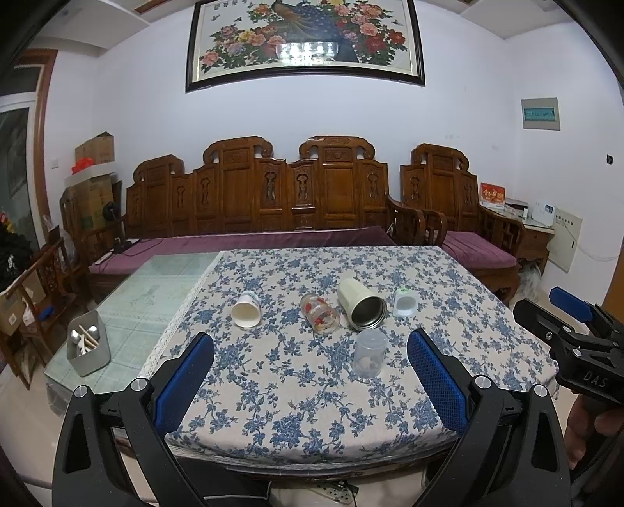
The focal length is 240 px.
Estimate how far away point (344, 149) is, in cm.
150.5
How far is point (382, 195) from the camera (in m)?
1.579
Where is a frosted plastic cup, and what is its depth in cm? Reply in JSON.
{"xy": [371, 342], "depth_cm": 39.5}
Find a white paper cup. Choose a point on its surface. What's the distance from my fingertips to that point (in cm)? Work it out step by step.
Where the fingertips would meet: pixel (311, 327), depth: about 13.1 cm
White paper cup: pixel (245, 312), depth: about 54.2 cm
Forward = object depth - fingertip depth = 54.2 - 13.1 = 41.1 cm
Right of the fingertips: about -15.4 cm
Down from the fingertips: about 7.6 cm
Straight-line distance = sqrt(forward^2 + right^2 + down^2) = sqrt(41.1^2 + (-15.4)^2 + 7.6^2) = 44.5 cm
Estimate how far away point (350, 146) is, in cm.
149.9
